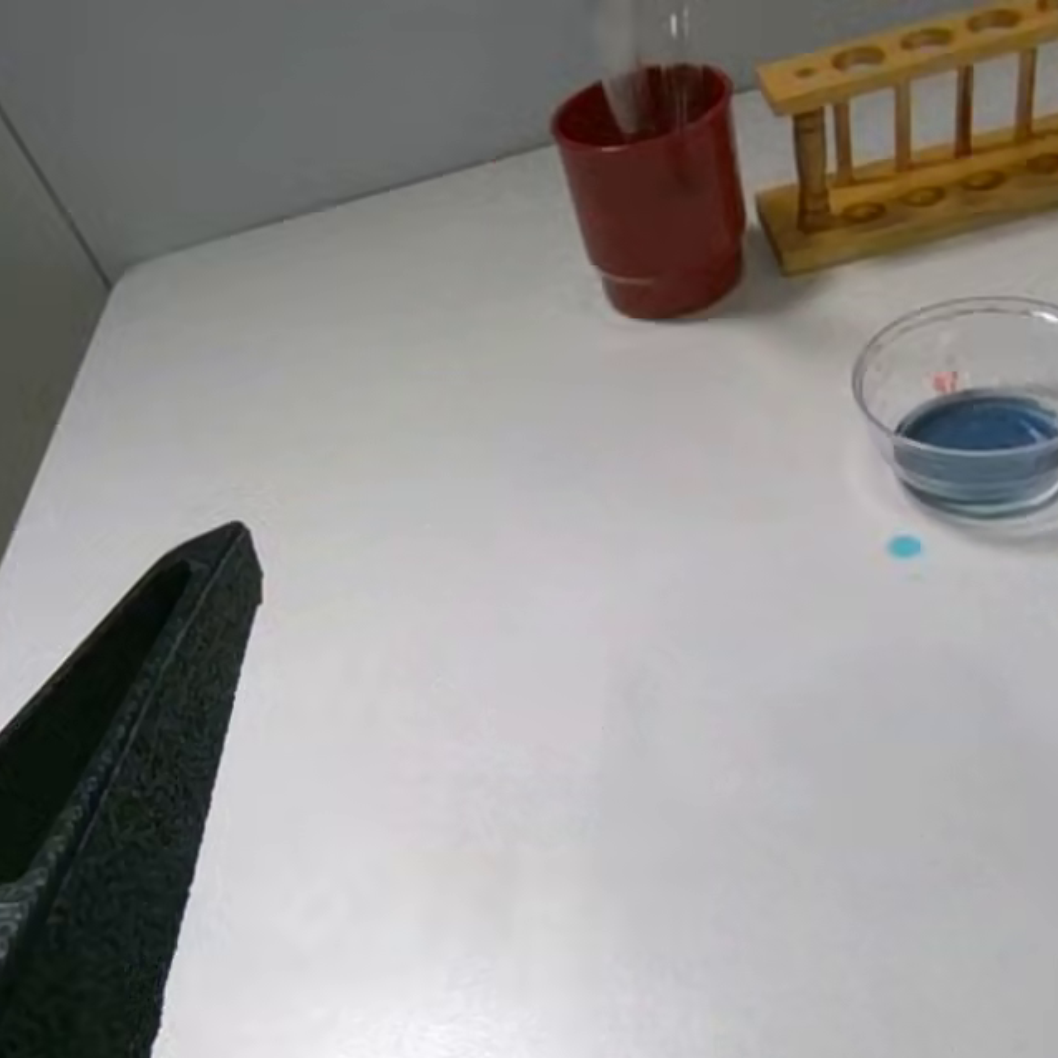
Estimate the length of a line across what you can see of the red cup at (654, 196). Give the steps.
True size: about 7.2 cm
Edges: (576, 211), (739, 180)
Size in pixels = sqrt((739 - 576)^2 + (211 - 180)^2) = 166 px
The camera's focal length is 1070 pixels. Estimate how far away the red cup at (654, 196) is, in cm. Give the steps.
Distance = focal length * true size / size in pixels = 1070 * 7.2 / 166 = 46.4 cm
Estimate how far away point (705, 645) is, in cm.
36.4
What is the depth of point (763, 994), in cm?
28.1
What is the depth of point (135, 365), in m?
0.586
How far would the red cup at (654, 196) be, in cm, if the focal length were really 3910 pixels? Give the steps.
Distance = focal length * true size / size in pixels = 3910 * 7.2 / 166 = 169.6 cm
